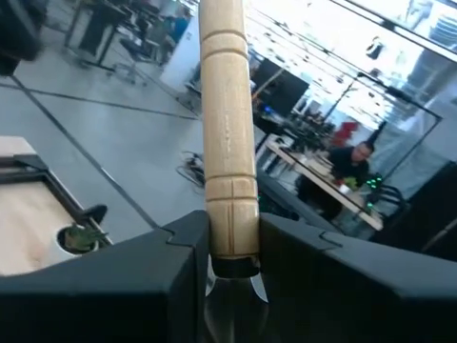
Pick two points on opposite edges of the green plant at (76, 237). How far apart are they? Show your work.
Actual size ~ 6.0 cm
Endpoints: (63, 235), (99, 243)
Size in the image = sqrt((99 - 63)**2 + (243 - 235)**2) = 37 px
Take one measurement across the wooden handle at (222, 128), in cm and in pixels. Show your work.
Actual size ~ 1.7 cm
Endpoints: (204, 130), (253, 127)
Size in the image = sqrt((253 - 204)**2 + (130 - 127)**2) = 49 px
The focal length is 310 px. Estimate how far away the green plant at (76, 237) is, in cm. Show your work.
Distance = focal length * actual size / size in the image = 310 * 6.0 / 37 = 50.3 cm
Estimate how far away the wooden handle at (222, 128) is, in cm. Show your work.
Distance = focal length * actual size / size in the image = 310 * 1.7 / 49 = 10.8 cm
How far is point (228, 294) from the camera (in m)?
0.095
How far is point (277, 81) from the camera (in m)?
3.506
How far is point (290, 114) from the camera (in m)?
3.468
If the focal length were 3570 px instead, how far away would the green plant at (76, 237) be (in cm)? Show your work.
Distance = focal length * actual size / size in the image = 3570 * 6.0 / 37 = 578.9 cm
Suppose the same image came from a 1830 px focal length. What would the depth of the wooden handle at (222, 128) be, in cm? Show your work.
Distance = focal length * actual size / size in the image = 1830 * 1.7 / 49 = 63.5 cm
